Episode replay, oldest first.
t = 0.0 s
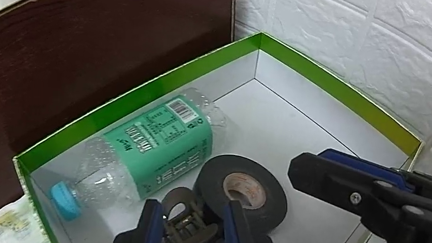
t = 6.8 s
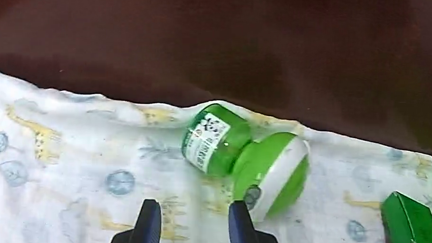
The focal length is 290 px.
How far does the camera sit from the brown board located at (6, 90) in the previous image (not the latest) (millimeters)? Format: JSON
{"answer_mm": 168}
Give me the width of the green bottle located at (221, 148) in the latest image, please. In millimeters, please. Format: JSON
{"answer_mm": 36}
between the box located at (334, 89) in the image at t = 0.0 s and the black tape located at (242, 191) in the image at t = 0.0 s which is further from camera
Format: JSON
{"answer": "box"}
